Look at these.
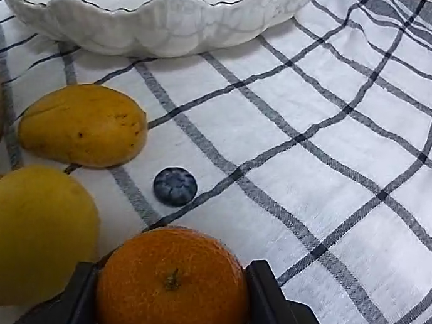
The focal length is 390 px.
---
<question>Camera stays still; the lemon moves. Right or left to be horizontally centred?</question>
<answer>right</answer>
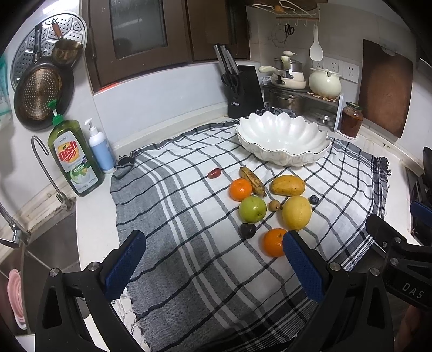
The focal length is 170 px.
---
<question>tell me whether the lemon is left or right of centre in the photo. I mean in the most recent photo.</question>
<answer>right</answer>
